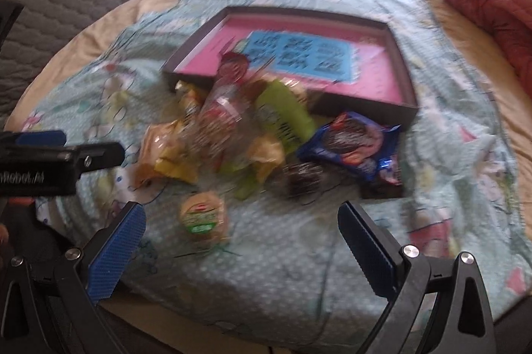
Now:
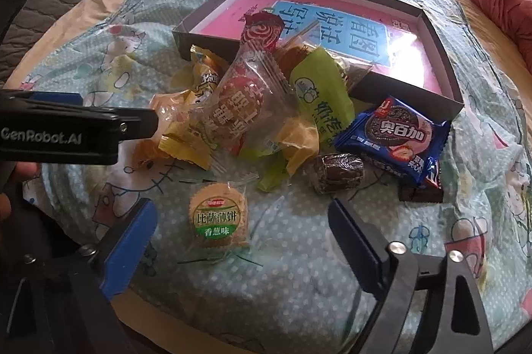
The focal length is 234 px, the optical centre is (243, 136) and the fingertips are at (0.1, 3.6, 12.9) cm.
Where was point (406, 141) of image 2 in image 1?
[356, 148]
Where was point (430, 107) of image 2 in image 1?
[386, 114]
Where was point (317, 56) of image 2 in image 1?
[275, 86]
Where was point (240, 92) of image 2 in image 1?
[214, 121]
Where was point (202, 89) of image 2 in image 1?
[187, 119]
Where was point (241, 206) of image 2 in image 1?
[220, 208]
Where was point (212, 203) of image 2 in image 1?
[198, 208]
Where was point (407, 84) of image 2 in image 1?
[359, 98]
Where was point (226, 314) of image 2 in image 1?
[216, 300]
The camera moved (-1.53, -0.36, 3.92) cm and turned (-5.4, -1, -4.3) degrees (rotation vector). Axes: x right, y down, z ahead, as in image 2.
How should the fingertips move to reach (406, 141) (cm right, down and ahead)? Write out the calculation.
Same point in image 1: (356, 148)
Lens distortion: too large to triangulate
Depth by eye ≈ 12.8 cm
Right of the camera ≈ 10.8 cm
Down from the camera ≈ 0.4 cm
Offset = (right, down, depth) − fingertips = (10.8, 0.4, 12.8) − (0.1, 3.6, 12.9) = (10.7, -3.2, -0.1) cm
If I closed now, would that point be between the fingertips? no
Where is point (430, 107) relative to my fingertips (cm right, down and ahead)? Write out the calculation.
Same point in image 1: (386, 114)
Lens distortion: too large to triangulate
Depth by eye ≈ 15.6 cm
Right of the camera ≈ 16.4 cm
Down from the camera ≈ -2.6 cm
Offset = (right, down, depth) − fingertips = (16.4, -2.6, 15.6) − (0.1, 3.6, 12.9) = (16.3, -6.2, 2.7) cm
If I closed now, would that point be between the fingertips? no
